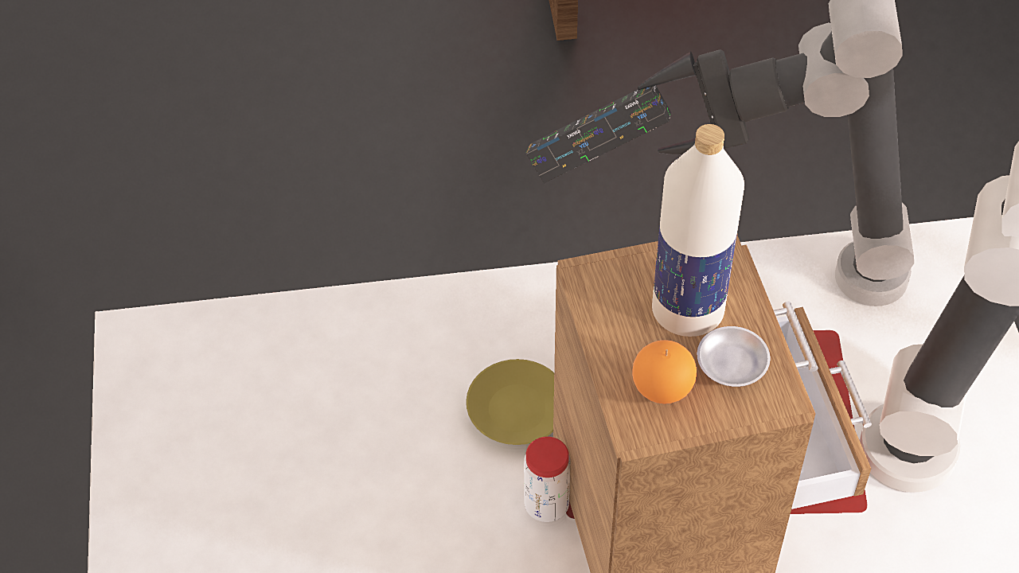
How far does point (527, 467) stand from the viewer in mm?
2228

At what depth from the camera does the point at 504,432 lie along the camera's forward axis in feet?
7.849

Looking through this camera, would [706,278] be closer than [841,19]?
Yes

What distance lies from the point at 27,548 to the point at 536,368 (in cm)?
125.4

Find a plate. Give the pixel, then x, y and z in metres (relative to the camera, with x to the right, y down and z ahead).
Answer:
[513, 401], at (0.005, 0.169, 2.428)

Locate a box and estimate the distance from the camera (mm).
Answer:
(599,133), 2284 mm

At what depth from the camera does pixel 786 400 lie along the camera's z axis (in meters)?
1.925

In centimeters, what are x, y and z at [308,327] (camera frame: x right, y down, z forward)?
(-30.6, 6.2, 251.7)

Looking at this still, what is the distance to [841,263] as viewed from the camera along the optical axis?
2.534 meters

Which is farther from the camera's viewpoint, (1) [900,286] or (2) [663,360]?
(1) [900,286]

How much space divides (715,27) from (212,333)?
6.157 feet

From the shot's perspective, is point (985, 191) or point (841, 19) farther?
point (841, 19)

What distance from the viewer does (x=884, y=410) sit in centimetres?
224.7

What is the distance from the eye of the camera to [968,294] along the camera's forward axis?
2.028 m

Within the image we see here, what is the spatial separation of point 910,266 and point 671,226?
74.6cm

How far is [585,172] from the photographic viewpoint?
3.707 m

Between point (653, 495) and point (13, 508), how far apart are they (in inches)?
66.84

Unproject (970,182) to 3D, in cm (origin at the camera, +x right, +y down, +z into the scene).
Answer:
(102.5, -23.1, 367.7)

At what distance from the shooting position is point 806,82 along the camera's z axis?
2.179m
